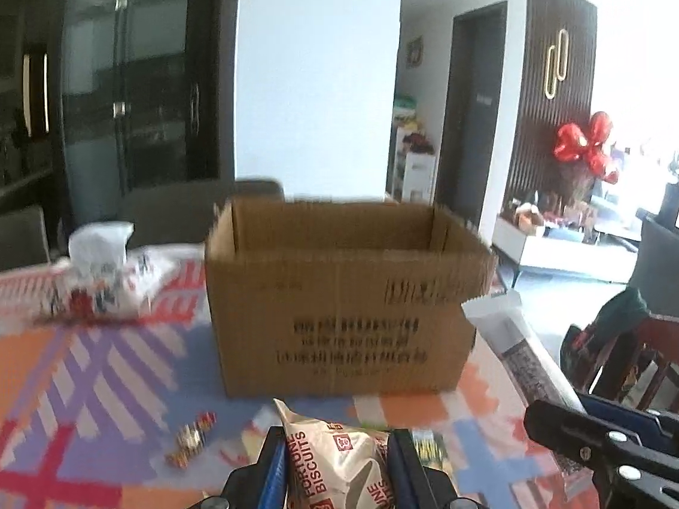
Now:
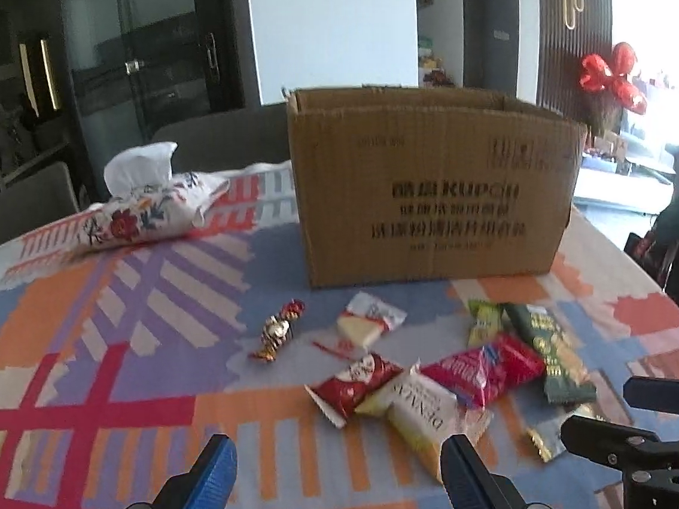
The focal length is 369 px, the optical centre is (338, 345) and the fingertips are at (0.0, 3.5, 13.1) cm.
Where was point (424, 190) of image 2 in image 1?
[323, 327]
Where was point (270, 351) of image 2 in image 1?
[182, 458]
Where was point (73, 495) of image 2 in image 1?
out of view
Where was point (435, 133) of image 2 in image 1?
[332, 280]
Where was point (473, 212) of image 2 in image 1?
[372, 344]
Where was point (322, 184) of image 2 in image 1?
[231, 318]
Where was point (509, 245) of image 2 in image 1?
[410, 369]
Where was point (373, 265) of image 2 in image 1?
[280, 383]
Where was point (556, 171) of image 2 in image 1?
[459, 304]
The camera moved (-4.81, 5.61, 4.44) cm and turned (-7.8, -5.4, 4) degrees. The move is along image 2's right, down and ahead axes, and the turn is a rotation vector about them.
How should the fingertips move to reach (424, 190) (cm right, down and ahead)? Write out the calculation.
Match in image 1: (323, 327)
Lens distortion: too large to triangulate
Depth by eye ≈ 24.0 cm
Right of the camera ≈ 6.1 cm
Down from the camera ≈ -11.0 cm
From the fingertips = (right, down, depth) − fingertips = (6.1, -11.0, 24.0) − (0.0, 3.5, 13.1) = (6.1, -14.5, 10.9) cm
Between the fingers? no
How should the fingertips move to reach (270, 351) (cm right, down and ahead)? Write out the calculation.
Match in image 1: (182, 458)
Lens distortion: too large to triangulate
Depth by eye ≈ 24.3 cm
Right of the camera = (x − centre x) × depth ÷ focal length = (270 − 338) × 24.3 ÷ 369 = -4.5 cm
Down from the camera = (y − centre y) × depth ÷ focal length = (351 − 345) × 24.3 ÷ 369 = 0.4 cm
From the fingertips = (right, down, depth) − fingertips = (-4.5, 0.4, 24.3) − (0.0, 3.5, 13.1) = (-4.5, -3.1, 11.2) cm
Between the fingers? no
